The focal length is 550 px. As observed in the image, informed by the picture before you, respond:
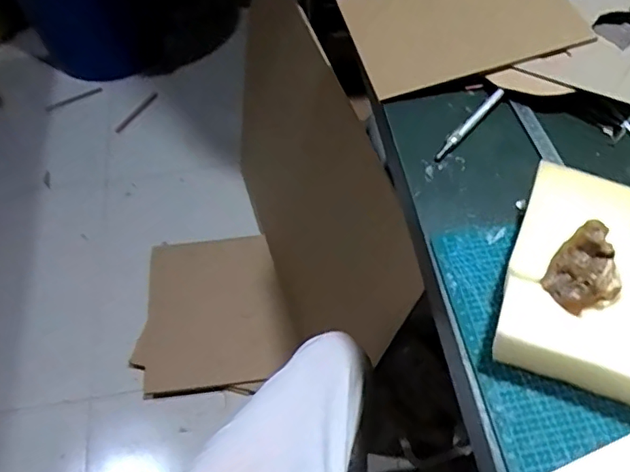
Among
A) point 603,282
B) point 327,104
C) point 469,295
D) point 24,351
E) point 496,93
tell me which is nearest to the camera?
point 603,282

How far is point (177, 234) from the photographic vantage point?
1.644 meters

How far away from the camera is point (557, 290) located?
0.365 metres

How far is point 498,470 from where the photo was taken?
34.5 cm

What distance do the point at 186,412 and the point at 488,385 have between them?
2.786 feet

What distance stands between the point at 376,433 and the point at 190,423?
0.371m

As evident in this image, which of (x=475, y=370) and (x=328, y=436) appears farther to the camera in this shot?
(x=328, y=436)

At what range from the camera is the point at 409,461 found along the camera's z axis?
3.357ft

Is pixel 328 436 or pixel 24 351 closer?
pixel 328 436

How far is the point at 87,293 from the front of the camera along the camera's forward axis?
1.668 metres

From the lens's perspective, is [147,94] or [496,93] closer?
[496,93]

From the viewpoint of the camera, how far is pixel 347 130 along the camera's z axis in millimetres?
1129

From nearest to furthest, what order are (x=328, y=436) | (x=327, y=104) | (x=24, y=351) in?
(x=328, y=436), (x=327, y=104), (x=24, y=351)

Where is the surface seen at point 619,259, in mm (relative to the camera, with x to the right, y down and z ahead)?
(212, 16, 381)

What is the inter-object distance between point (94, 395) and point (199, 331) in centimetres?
23.7

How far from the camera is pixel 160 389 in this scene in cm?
109.8

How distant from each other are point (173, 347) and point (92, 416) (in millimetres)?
199

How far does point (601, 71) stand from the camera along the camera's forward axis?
508 mm

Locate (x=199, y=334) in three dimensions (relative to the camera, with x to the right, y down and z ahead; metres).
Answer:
(-0.237, 0.204, 1.126)

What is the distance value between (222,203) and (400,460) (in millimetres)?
887

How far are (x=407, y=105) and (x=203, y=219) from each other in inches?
46.69

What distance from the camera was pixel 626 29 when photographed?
0.546 m

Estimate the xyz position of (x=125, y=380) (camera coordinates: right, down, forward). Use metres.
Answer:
(-0.381, 0.291, 1.101)
